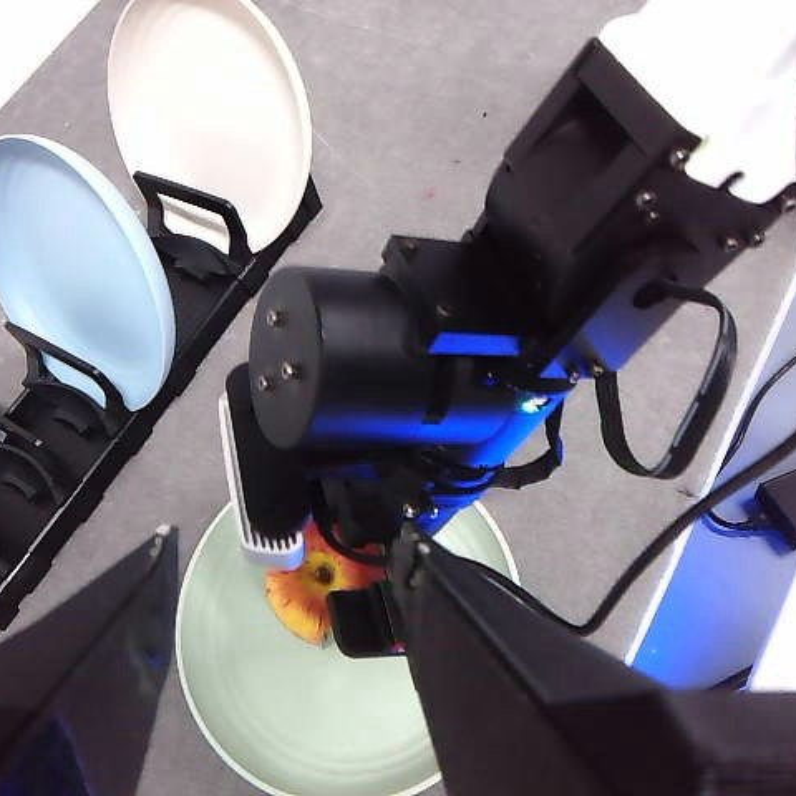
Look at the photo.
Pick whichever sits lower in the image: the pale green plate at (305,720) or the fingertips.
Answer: the pale green plate at (305,720)
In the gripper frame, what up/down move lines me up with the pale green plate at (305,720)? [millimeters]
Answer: 249 millimeters down
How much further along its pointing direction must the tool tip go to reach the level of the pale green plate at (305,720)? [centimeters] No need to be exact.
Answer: 22 centimeters
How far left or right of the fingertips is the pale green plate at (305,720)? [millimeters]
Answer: 10 millimeters to the right
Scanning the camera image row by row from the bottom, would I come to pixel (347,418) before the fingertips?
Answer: no
